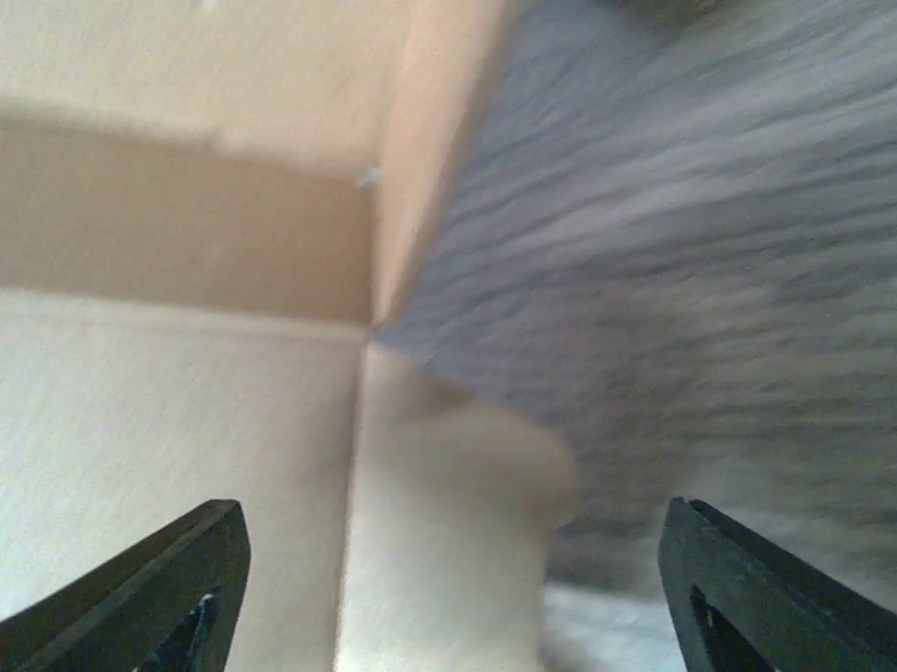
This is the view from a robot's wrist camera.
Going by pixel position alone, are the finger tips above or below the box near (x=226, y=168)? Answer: Below.
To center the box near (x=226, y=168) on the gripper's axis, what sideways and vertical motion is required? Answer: Left: 0.057 meters and up: 0.052 meters.
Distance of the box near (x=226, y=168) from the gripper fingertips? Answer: 0.102 meters.
